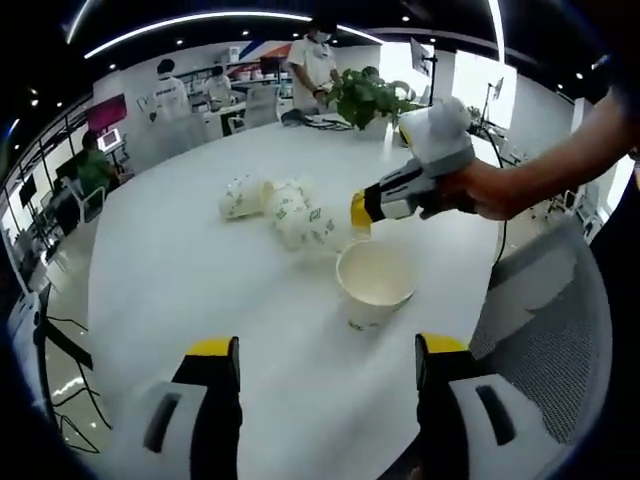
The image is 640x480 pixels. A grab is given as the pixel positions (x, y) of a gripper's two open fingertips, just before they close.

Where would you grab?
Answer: [[330, 279], [411, 304]]

